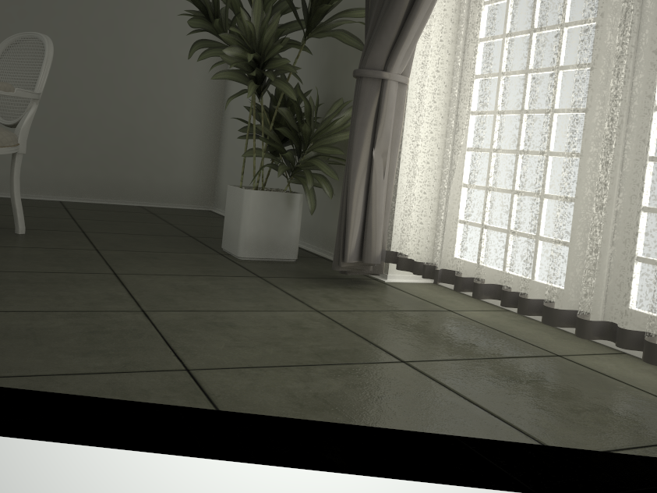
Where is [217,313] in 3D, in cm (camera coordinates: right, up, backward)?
(-37, -22, -231)

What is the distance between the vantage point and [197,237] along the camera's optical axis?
4.11 meters

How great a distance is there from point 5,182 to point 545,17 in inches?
172

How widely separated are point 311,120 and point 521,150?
1264 mm

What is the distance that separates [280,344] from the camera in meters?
2.02

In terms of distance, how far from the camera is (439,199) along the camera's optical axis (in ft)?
9.25

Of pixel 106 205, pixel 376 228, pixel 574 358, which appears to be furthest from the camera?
pixel 106 205

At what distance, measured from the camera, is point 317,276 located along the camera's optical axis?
3214 mm

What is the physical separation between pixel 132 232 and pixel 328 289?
164 centimetres

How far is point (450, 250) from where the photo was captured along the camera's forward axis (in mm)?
2754

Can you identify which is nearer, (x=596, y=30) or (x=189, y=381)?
(x=189, y=381)

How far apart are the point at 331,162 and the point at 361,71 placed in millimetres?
777

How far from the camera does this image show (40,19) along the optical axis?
513 cm

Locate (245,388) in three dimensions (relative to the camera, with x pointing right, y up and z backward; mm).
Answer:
(-191, -326, -1625)

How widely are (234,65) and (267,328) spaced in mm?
1462

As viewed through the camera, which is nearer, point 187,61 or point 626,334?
point 626,334

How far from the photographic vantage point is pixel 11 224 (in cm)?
384

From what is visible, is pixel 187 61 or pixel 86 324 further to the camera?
pixel 187 61

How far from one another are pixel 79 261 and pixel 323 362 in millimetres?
1516

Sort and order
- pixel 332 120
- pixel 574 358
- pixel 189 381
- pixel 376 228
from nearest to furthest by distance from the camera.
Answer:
1. pixel 189 381
2. pixel 574 358
3. pixel 376 228
4. pixel 332 120

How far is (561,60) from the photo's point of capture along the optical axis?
2195 millimetres

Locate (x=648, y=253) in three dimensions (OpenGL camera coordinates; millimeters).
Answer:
(899, -20, -1947)

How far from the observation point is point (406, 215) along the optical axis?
2.99 meters
